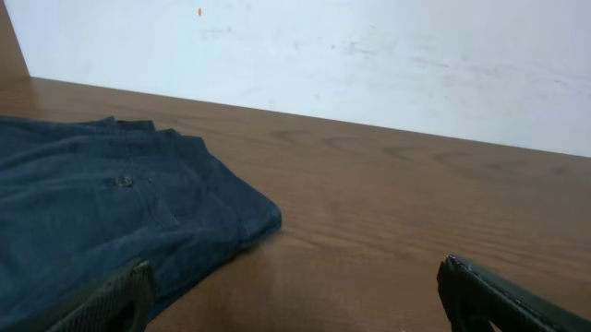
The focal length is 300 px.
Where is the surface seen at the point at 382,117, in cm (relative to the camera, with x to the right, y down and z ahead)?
(17.1, -9.9, 60.2)

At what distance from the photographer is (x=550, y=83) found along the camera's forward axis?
0.55 metres

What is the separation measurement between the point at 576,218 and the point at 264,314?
0.48 meters

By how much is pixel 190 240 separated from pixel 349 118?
17.47 inches

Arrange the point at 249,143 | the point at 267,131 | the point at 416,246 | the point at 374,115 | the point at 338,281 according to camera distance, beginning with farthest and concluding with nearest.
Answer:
the point at 374,115, the point at 267,131, the point at 249,143, the point at 416,246, the point at 338,281

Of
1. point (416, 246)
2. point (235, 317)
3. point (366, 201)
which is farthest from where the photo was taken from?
point (366, 201)

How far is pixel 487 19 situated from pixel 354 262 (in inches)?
18.60

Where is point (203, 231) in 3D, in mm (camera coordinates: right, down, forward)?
(-76, 53, 243)

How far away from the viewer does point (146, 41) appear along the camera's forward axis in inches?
21.41

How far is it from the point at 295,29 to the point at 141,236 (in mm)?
433

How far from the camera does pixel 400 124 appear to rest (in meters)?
0.61

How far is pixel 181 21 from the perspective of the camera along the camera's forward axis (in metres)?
0.52

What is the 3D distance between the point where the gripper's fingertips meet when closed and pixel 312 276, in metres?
0.21

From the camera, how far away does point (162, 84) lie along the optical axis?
0.59m

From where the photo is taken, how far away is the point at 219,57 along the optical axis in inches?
21.74

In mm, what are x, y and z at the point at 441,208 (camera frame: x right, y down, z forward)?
(200, 59, 413)

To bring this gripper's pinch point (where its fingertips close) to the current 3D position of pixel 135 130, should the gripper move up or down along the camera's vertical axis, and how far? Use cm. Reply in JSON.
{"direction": "up", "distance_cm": 8.3}

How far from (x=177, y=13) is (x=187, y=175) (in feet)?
1.15

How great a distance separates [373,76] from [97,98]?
52.1cm

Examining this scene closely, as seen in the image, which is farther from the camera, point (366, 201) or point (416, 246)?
point (366, 201)

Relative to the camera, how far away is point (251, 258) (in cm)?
30.1

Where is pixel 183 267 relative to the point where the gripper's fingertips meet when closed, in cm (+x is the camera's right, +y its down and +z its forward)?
(-8.8, 4.5, 13.6)

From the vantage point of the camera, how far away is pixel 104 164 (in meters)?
0.34

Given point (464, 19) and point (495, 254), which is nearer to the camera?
point (495, 254)

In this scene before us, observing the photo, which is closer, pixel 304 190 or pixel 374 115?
pixel 304 190

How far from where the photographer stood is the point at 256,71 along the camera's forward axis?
1.847 feet

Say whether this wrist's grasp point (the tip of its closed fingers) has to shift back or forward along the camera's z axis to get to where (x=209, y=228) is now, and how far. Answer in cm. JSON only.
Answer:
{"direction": "forward", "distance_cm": 15.6}
